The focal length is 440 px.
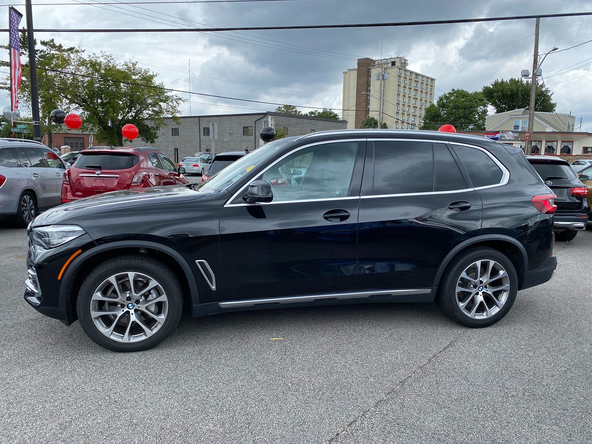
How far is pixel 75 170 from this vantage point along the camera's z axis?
885 centimetres

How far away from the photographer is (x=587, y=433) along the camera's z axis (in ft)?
8.43

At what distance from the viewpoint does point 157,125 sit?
35.9 metres

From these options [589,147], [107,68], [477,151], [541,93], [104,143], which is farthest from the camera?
[541,93]

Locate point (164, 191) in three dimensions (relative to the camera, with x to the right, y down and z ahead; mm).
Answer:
(-1204, -279, 4078)

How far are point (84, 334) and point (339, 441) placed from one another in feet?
8.27

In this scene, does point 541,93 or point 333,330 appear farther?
point 541,93

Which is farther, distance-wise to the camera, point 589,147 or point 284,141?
point 589,147

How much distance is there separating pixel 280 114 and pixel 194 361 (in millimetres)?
46730

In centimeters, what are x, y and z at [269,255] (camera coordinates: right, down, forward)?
(-22, 27, 361)

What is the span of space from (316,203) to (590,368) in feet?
8.07

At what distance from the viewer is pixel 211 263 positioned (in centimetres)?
354

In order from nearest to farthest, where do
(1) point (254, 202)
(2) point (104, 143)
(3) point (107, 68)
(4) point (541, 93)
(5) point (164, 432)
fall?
1. (5) point (164, 432)
2. (1) point (254, 202)
3. (3) point (107, 68)
4. (2) point (104, 143)
5. (4) point (541, 93)

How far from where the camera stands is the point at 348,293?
12.6 ft

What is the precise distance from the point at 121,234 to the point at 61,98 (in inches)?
1283

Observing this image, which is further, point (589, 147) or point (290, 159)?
point (589, 147)

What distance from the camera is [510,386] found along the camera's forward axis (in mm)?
3099

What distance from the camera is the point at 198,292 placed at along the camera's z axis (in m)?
3.57

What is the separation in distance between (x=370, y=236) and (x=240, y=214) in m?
1.11

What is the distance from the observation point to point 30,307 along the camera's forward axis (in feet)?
14.8

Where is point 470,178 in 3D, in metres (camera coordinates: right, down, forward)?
(1.61, -0.40, 4.11)

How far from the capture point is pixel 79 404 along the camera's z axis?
280 cm

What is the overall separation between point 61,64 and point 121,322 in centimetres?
3314
